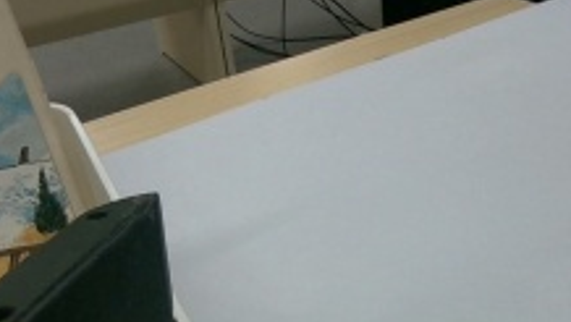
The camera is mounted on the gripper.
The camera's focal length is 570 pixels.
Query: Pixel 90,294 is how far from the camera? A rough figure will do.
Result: 3 inches
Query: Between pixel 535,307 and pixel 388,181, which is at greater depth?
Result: pixel 388,181
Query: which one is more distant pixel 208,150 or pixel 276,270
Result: pixel 208,150
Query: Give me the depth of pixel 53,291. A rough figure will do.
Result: 3 inches
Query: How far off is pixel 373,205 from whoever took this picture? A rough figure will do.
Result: 14 inches
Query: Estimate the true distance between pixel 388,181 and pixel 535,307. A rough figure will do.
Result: 5 inches
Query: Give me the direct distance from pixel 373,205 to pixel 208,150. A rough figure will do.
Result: 5 inches
